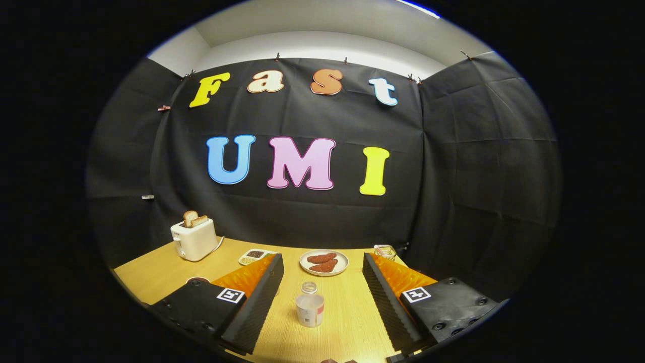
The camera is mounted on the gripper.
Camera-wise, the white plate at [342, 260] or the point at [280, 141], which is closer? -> The white plate at [342, 260]
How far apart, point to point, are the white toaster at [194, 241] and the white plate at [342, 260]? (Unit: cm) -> Around 61 centimetres
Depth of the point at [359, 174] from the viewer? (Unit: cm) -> Around 86 centimetres
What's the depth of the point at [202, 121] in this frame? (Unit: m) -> Around 0.74 metres
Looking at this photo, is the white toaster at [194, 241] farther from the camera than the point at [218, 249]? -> No
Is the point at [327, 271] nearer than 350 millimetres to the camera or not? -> No
